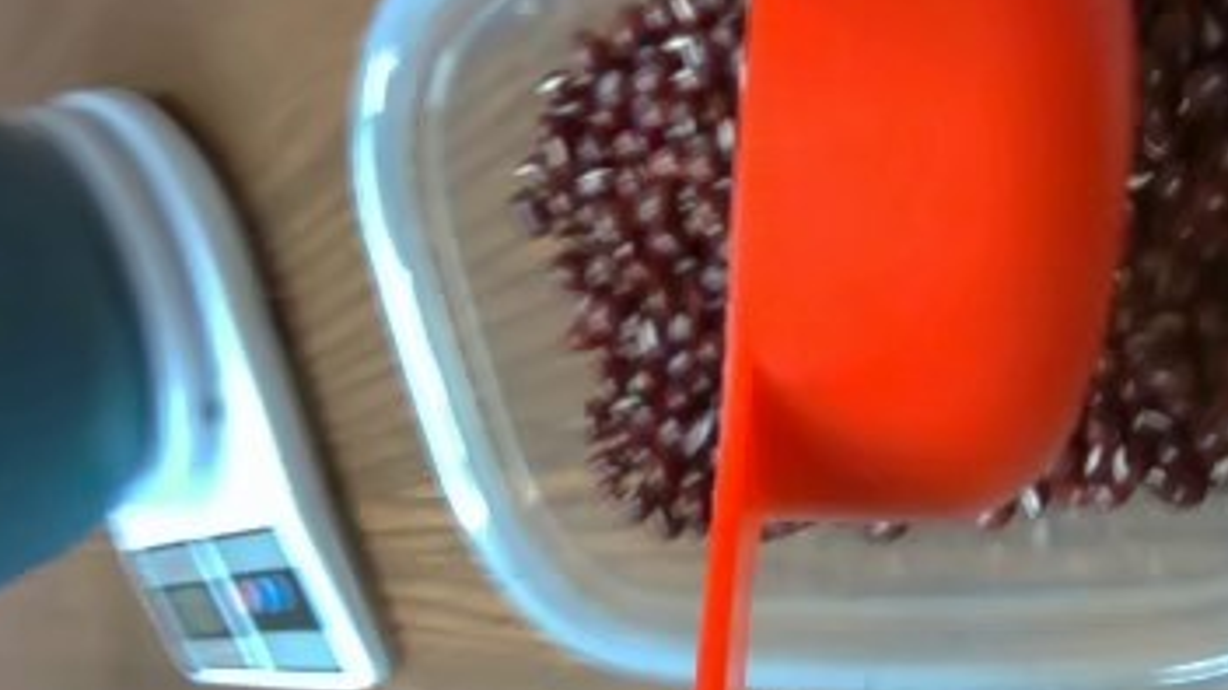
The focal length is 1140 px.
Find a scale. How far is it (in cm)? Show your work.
Location: (236, 548)
Edges: (77, 95), (282, 687)
Span in the image = sqrt((282 - 77)^2 + (687 - 95)^2) = 626 px
Actual span: about 21.5 cm
Depth = focal length * actual span / span in the image = 1140 * 21.5 / 626 = 39.2 cm
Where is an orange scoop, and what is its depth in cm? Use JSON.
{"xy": [942, 71], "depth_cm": 9.4}
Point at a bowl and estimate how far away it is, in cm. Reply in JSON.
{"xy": [998, 611], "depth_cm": 14.3}
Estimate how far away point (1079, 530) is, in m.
0.159
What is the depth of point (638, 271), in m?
0.192
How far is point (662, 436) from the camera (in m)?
0.196
